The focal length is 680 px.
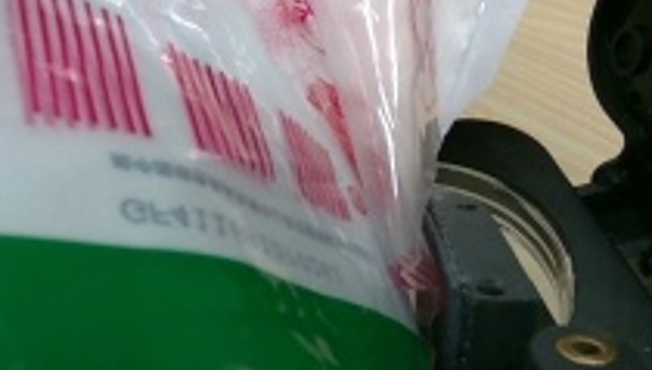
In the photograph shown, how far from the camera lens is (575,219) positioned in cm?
12.4

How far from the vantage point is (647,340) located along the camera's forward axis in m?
0.094

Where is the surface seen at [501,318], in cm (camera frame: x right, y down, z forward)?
(2.0, 1.5, 7.7)

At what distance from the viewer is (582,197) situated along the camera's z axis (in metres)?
0.130

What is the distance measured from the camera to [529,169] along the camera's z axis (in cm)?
13.3

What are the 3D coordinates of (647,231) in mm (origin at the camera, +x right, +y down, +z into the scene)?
(61, 9, 127)

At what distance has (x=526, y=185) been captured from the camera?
0.128 m

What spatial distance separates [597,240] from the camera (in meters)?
0.124

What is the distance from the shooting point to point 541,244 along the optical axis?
0.393ft

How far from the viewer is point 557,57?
1.014 ft

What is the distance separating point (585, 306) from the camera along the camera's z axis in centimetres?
9.8

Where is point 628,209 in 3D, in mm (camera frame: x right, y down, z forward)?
(60, 5, 132)
